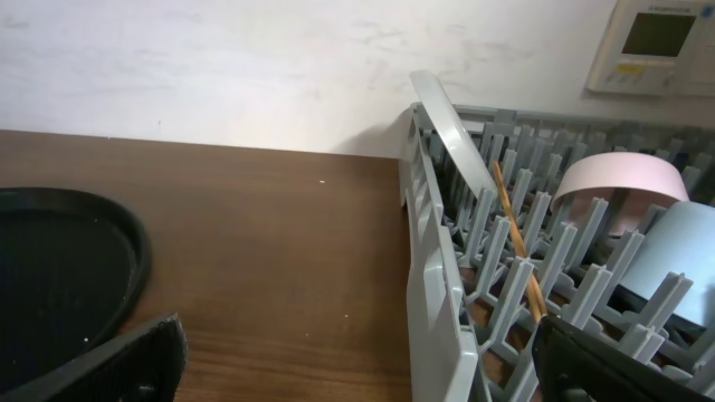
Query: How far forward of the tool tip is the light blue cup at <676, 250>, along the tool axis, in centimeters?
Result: Estimated 16.9 cm.
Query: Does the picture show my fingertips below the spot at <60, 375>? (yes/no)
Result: No.
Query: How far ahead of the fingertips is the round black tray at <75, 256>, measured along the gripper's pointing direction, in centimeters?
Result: Looks like 22.9 cm.
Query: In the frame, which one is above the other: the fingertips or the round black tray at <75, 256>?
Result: The round black tray at <75, 256> appears above the fingertips in the frame.
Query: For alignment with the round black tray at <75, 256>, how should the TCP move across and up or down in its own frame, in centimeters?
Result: It's 28.1 cm to the left and 13.0 cm down.
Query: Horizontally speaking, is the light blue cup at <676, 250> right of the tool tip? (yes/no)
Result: Yes.
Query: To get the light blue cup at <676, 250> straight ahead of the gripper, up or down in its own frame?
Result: In the gripper frame, pointing straight at the light blue cup at <676, 250> requires the gripper to move down.
